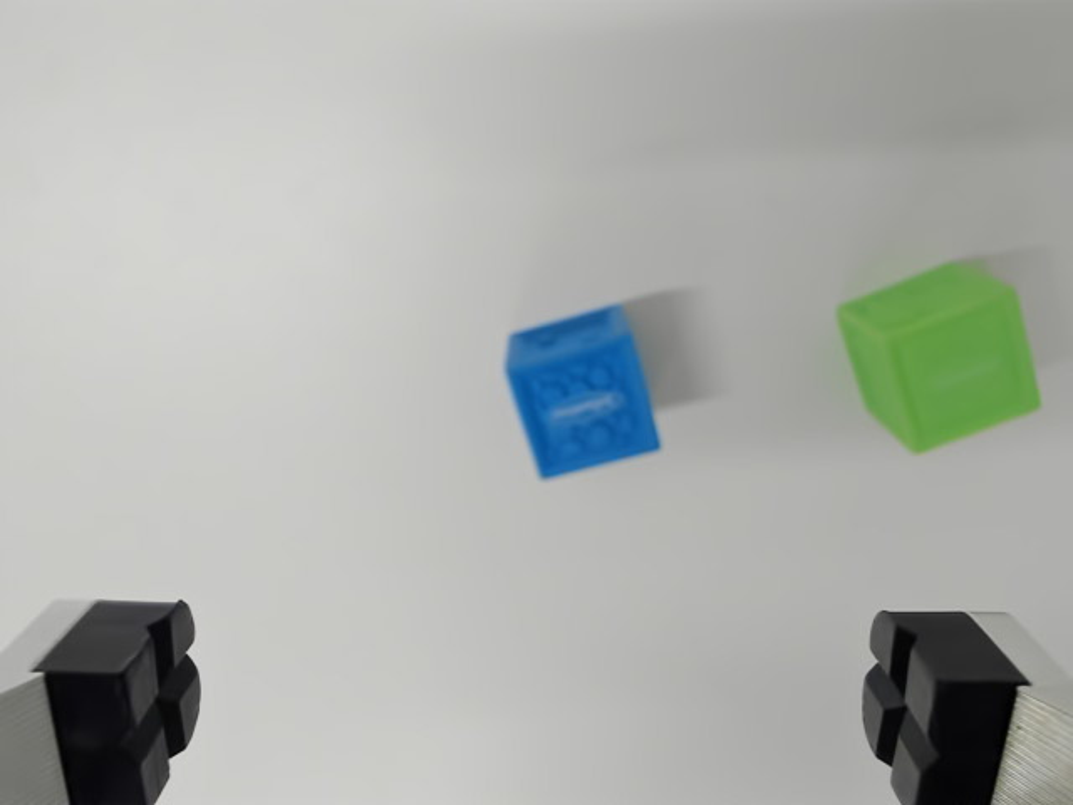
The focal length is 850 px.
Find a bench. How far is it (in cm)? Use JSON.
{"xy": [269, 252], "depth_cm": 38.1}
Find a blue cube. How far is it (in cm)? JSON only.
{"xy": [582, 396], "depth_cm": 35.0}
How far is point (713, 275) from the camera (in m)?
0.383
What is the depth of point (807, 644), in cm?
44.7
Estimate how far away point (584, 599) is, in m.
0.439
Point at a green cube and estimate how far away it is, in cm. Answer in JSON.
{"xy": [938, 356], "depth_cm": 33.9}
